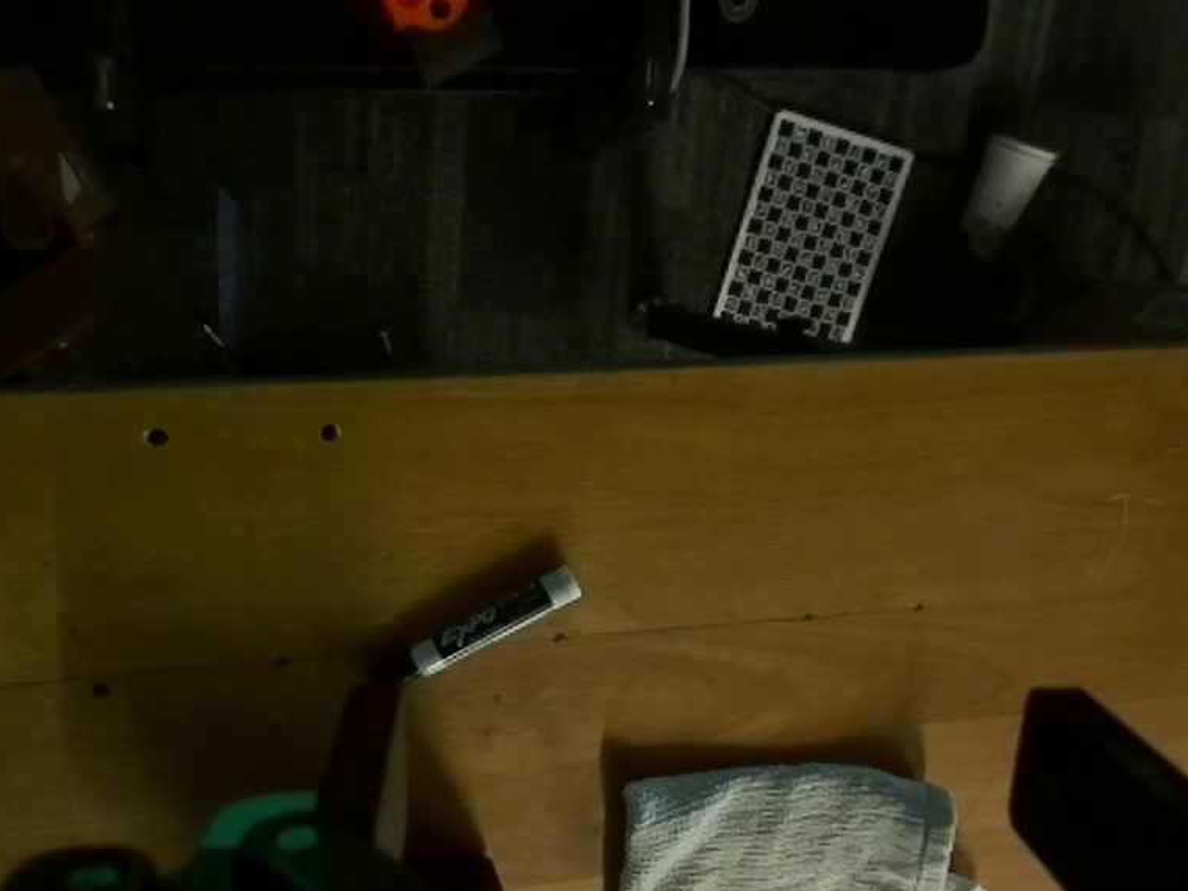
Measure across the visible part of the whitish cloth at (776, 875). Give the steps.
Physical span ≈ 19.3 cm
Opposite edges: (622, 883), (948, 867)
Apparent span = √((948 − 622)² + (883 − 867)²) = 326 px
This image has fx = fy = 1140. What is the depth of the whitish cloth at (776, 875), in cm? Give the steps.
Depth = focal length × physical span ÷ apparent span = 1140 × 19.3 ÷ 326 = 67.5 cm
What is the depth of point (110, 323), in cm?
135.6
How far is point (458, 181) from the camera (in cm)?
138.8
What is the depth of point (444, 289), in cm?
143.0
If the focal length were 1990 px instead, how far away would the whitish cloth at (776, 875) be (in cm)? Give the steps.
Depth = focal length × physical span ÷ apparent span = 1990 × 19.3 ÷ 326 = 117.8 cm
